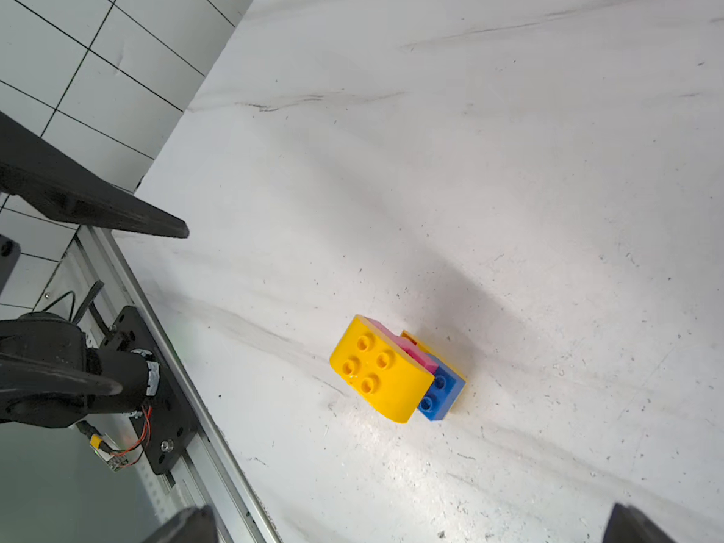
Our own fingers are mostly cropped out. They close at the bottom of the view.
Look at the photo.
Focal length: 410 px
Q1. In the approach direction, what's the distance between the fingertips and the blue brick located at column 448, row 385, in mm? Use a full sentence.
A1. Along the tool axis, the blue brick located at column 448, row 385 sits beyond the tool tip by 165 mm.

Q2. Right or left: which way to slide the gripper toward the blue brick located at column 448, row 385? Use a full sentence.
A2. To grasp the blue brick located at column 448, row 385, the jaws have to slide right.

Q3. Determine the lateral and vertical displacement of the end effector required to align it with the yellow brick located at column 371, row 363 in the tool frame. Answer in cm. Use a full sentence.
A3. The sideways and vertical offset from the gripper's axis to the yellow brick located at column 371, row 363 is 2.4 cm to the left and 5.1 cm down.

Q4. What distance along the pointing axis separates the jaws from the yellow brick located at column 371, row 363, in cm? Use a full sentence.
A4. The along-axis distance from the fingertips to the yellow brick located at column 371, row 363 works out to 13.6 cm.

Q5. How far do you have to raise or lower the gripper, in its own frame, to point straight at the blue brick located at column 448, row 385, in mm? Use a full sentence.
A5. The up/down move of the end effector in its own frame that lines it up with the blue brick located at column 448, row 385 is 89 mm down.

